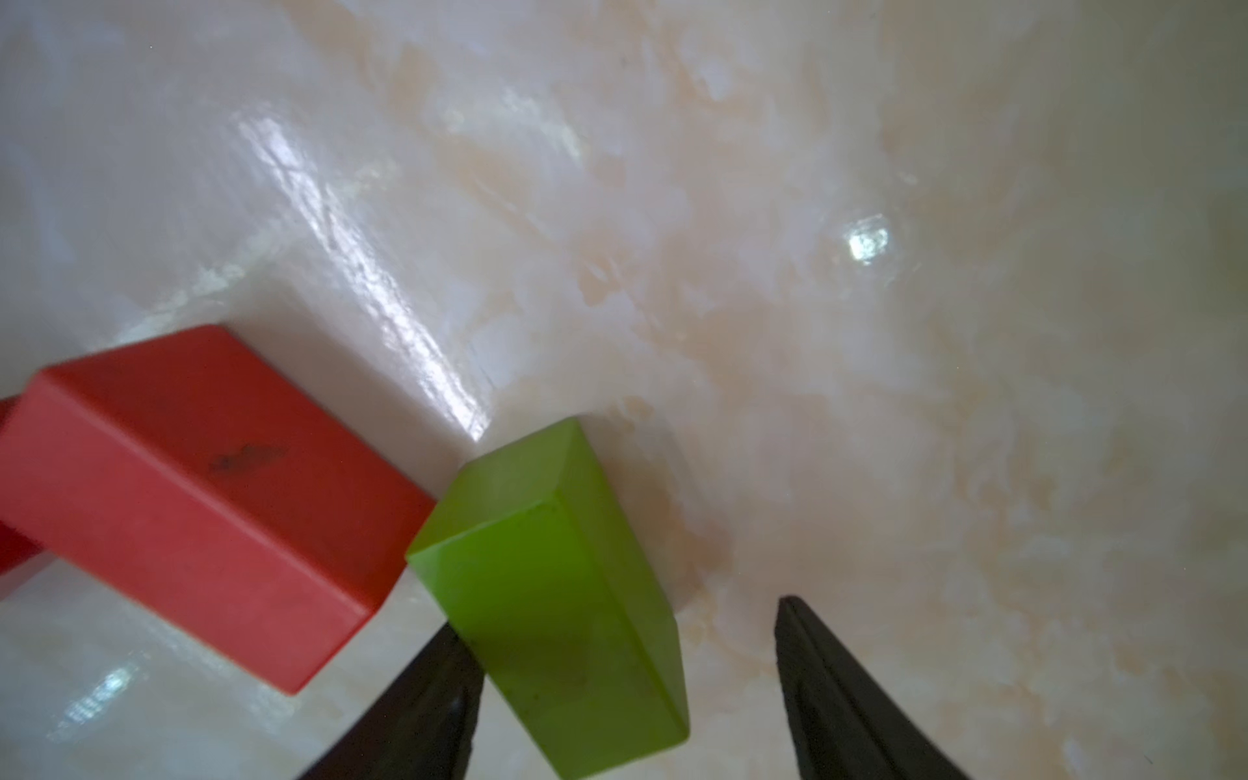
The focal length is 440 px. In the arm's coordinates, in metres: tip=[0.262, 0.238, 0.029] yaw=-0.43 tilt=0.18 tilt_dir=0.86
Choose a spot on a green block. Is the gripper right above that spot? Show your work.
Green block: pixel (539, 582)
Going straight down, the gripper lands at: (629, 626)
Offset right in the image ≈ -0.017 m
Offset up in the image ≈ 0.021 m
Image right, in the arm's axes = (cos(yaw), sin(yaw)) = (cos(-0.43), sin(-0.43)) = (0.909, -0.417)
Image up, in the arm's axes = (-sin(yaw), cos(yaw)) = (0.417, 0.909)
Move = offset right · image right + offset up · image up = -0.017 · (0.909, -0.417) + 0.021 · (0.417, 0.909) = (-0.007, 0.026) m
Goal = tip + move = (0.262, 0.238) + (-0.007, 0.026) = (0.255, 0.264) m
Distance to move = √((-0.007)² + 0.026²) = 0.027 m
Lined up (within 0.02 m)? 0.027 ≥ 0.02, so no
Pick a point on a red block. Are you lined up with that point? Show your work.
Red block: pixel (204, 493)
Going straight down, the gripper lands at: (629, 626)
Offset right in the image ≈ -0.072 m
Offset up in the image ≈ 0.036 m
Image right, in the arm's axes = (cos(yaw), sin(yaw)) = (cos(-0.43), sin(-0.43)) = (0.909, -0.417)
Image up, in the arm's axes = (-sin(yaw), cos(yaw)) = (0.417, 0.909)
Move = offset right · image right + offset up · image up = -0.072 · (0.909, -0.417) + 0.036 · (0.417, 0.909) = (-0.050, 0.063) m
Goal = tip + move = (0.262, 0.238) + (-0.050, 0.063) = (0.212, 0.301) m
Distance to move = √((-0.050)² + 0.063²) = 0.080 m
Lined up (within 0.02 m)? 0.080 ≥ 0.02, so no
